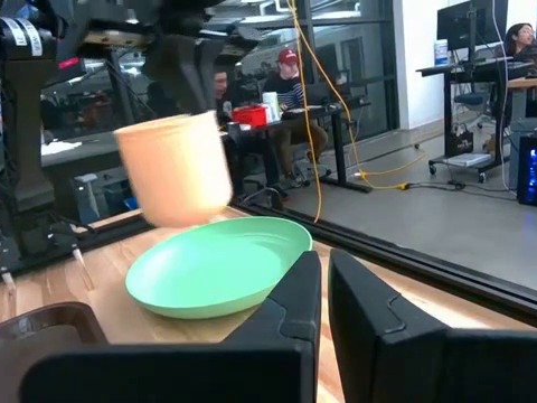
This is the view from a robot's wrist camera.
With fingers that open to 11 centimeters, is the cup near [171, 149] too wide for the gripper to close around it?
No.

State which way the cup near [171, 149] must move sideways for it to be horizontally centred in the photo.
Right.

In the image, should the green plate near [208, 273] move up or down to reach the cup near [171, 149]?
Up.

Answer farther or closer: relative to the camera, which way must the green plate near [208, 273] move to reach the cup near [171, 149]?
Closer.

